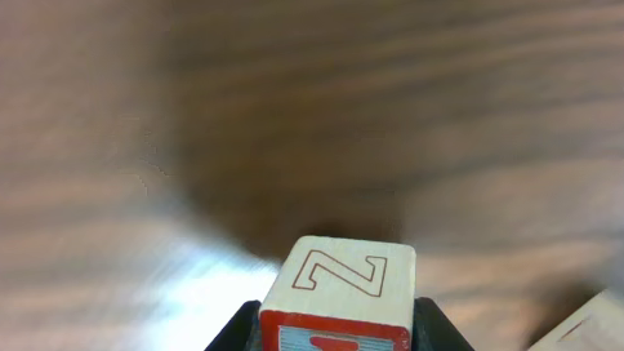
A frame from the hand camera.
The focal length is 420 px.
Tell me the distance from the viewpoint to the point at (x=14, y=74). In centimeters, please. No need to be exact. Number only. 10
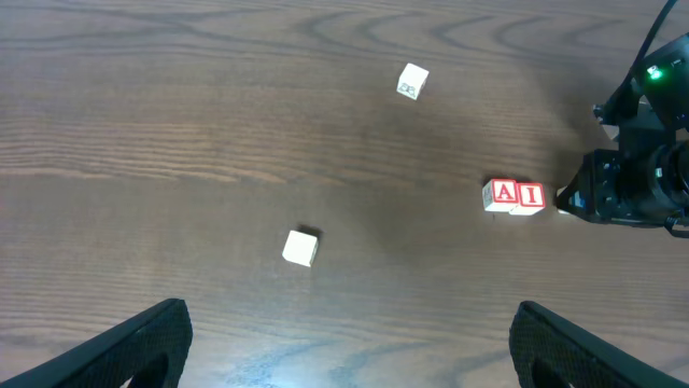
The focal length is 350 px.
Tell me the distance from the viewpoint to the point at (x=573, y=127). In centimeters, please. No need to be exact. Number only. 47
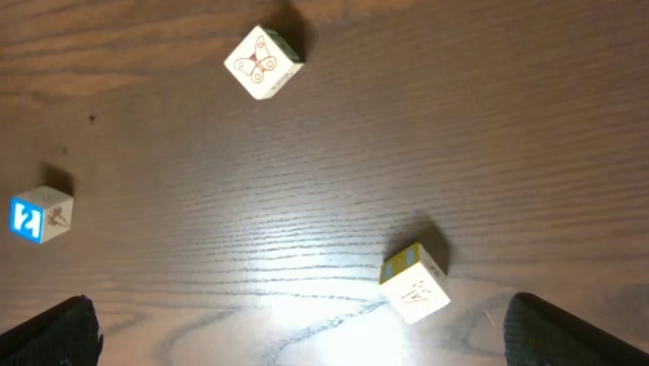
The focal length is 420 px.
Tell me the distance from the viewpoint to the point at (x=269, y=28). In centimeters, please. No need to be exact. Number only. 26
